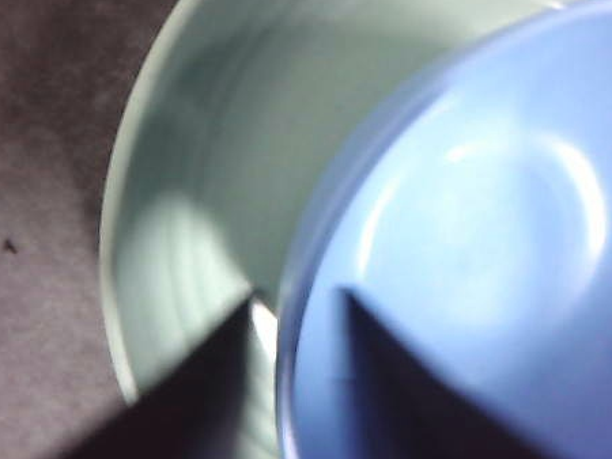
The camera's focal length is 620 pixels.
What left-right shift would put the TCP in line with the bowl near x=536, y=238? right: 0.06 m
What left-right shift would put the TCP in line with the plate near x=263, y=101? left: 0.01 m
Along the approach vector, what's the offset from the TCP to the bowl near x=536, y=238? 0.05 m
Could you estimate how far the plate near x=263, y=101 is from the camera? 0.15 m
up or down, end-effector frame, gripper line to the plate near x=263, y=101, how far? up: 0.03 m
